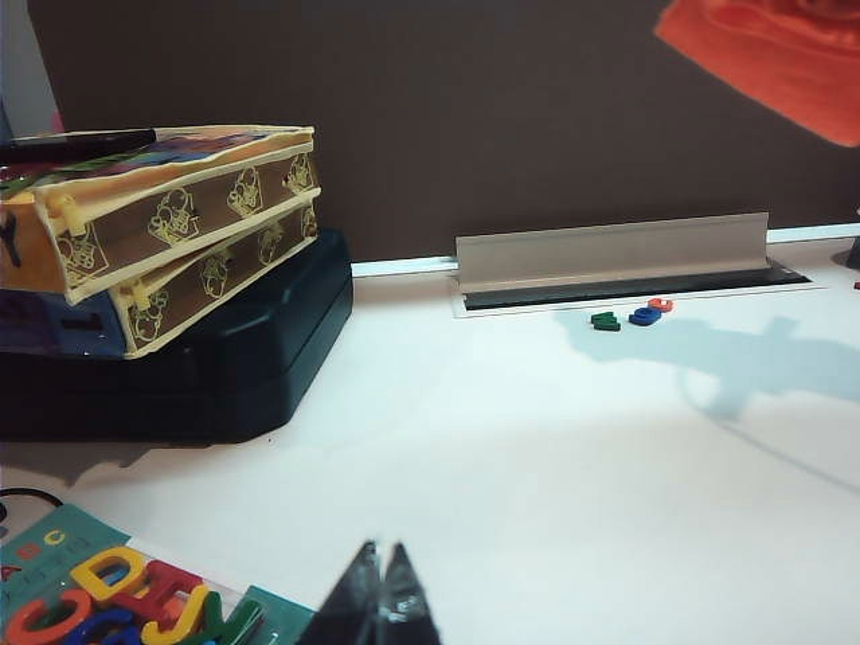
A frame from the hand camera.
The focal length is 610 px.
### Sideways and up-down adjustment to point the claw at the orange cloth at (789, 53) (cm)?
Right 22.1 cm; up 4.3 cm

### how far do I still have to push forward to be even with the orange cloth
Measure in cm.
35.0 cm

